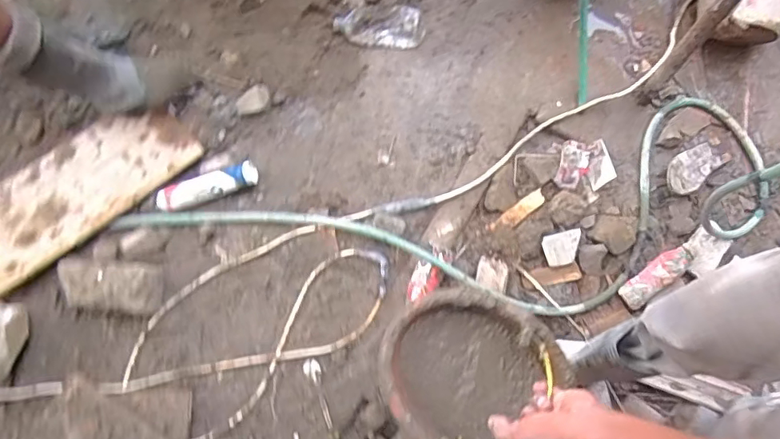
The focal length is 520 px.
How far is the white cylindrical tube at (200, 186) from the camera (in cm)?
119.2
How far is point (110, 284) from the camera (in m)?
1.109
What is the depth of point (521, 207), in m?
1.242
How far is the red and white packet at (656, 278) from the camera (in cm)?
120.2
